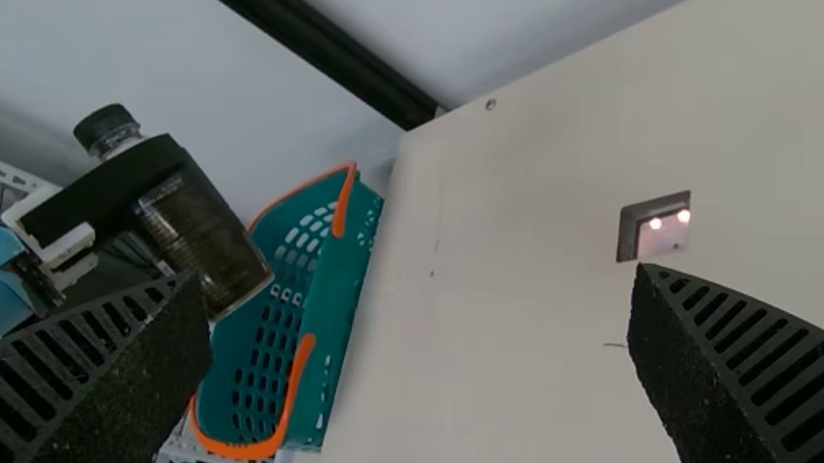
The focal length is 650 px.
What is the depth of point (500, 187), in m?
0.659
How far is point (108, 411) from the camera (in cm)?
8.6
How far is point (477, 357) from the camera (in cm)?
59.2
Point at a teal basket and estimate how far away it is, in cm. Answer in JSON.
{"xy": [264, 400], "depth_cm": 92.1}
